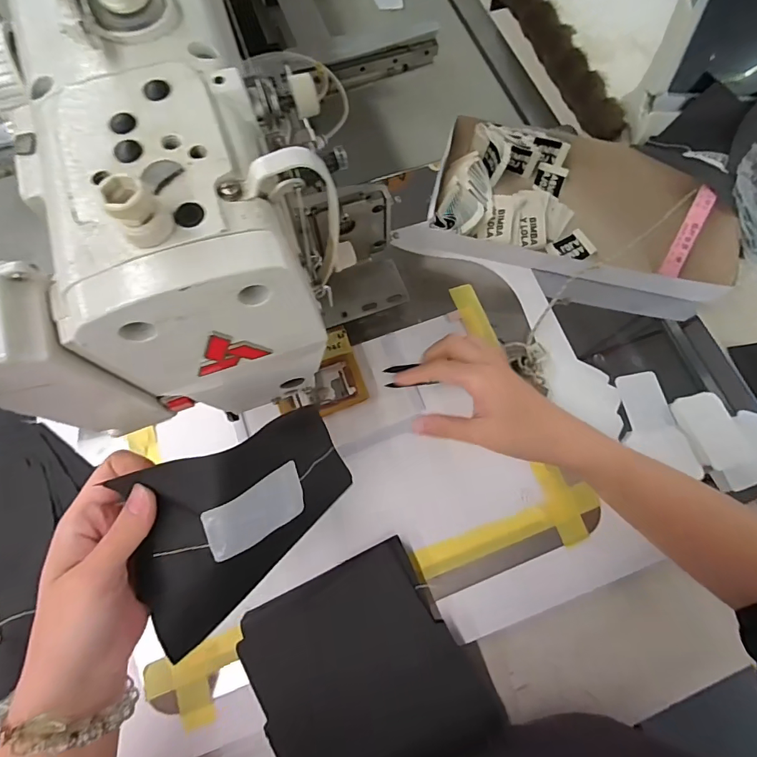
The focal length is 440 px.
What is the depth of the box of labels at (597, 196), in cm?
47.9
